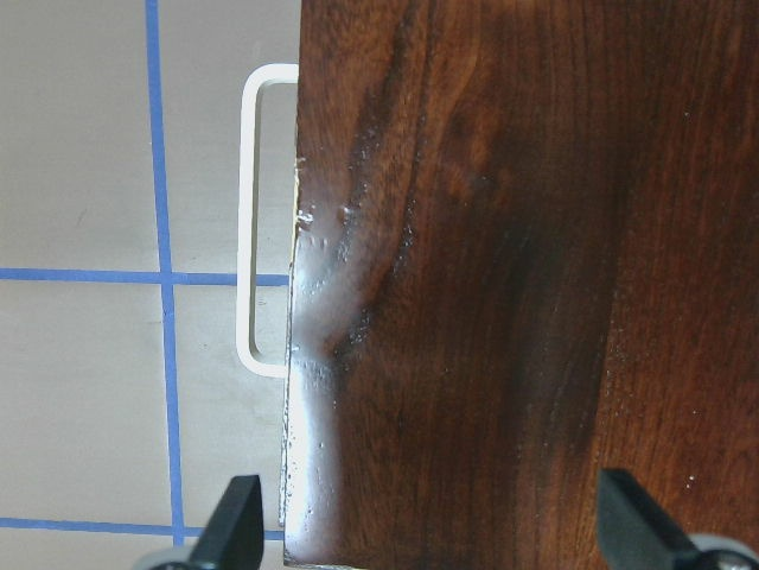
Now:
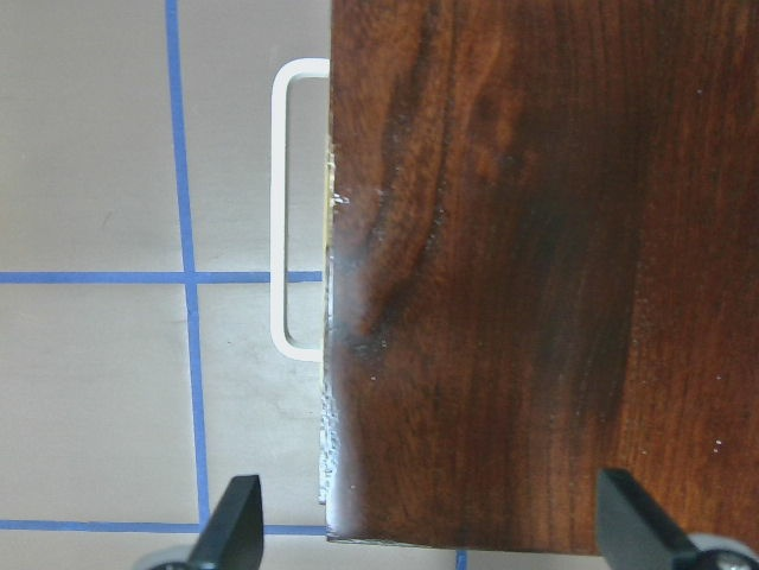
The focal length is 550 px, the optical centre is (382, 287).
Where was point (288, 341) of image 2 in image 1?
[253, 354]
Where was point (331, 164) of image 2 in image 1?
[296, 179]
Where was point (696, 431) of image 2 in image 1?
[669, 466]
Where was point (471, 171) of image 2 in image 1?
[442, 191]
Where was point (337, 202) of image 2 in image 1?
[300, 219]
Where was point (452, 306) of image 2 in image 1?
[419, 331]
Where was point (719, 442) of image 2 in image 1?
[691, 477]
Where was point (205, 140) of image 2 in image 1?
[184, 137]
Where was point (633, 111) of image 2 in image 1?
[615, 133]
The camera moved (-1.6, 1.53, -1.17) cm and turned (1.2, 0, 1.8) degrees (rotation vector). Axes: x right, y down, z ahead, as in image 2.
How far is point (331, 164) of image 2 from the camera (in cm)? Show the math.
Same point in image 1: (296, 179)
Lens distortion: small
Corrected for the turn = (296, 179) rotated by (-1.2, 0, -1.8) degrees = (293, 194)
Parallax in x = 293 - 331 = -38 px
Pixels from centre = 293 - 382 = -89 px
Depth = (focal length · move right - pixels from centre · move ahead) / parallax = (550 · (-1.6) - (-89) · (-1.17)) / (-38) = (-880 - 104.13) / (-38) = -984.13 / (-38) = 25.9 cm
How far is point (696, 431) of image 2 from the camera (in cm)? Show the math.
Same point in image 1: (669, 466)
Lens distortion: small
Corrected for the turn = (669, 466) rotated by (-1.2, 0, -1.8) degrees = (677, 470)
Parallax in y = 470 - 431 = 39 px
Pixels from centre = 470 - 287 = 183 px
Depth = (focal length · move down - pixels from centre · move ahead) / parallax = (550 · 1.53 - 183 · (-1.17)) / 39 = (841.5 - (-214.11)) / 39 = 1055.61 / 39 = 27.1 cm
